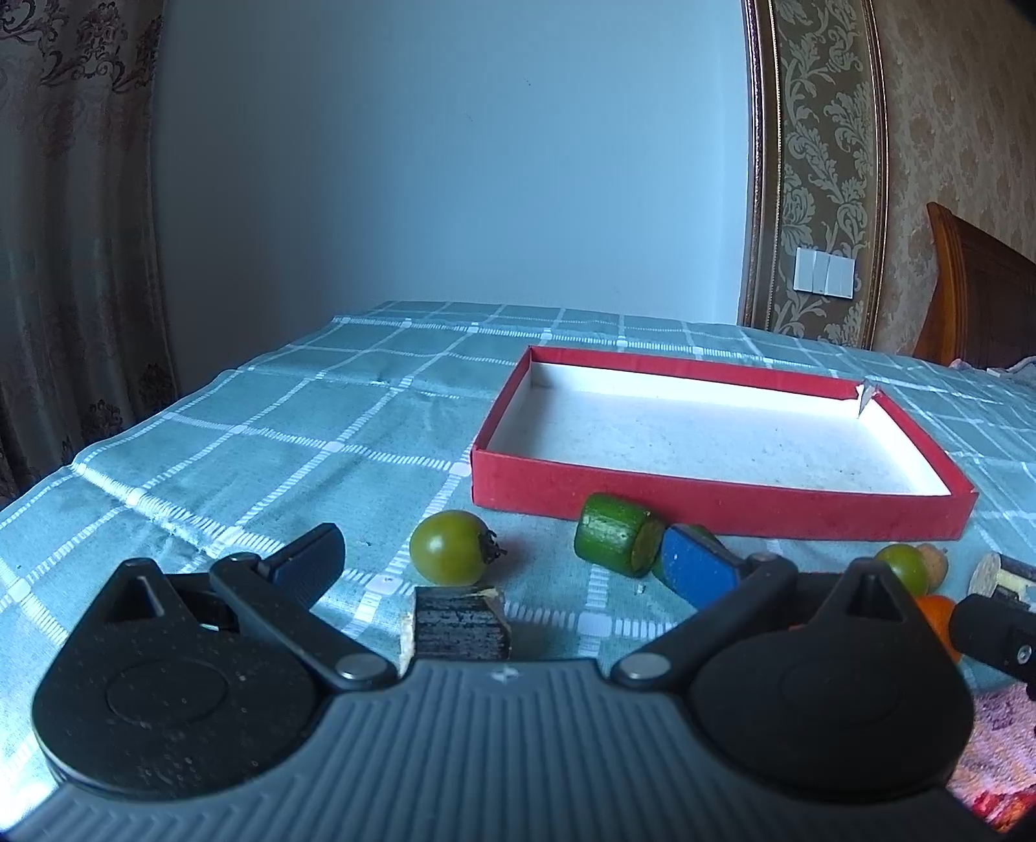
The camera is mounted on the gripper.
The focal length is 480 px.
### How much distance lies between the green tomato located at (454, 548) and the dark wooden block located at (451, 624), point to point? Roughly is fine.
I get 2 inches.

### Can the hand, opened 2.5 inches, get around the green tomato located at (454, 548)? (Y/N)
Y

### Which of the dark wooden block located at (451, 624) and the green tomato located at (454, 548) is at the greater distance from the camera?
I think the green tomato.

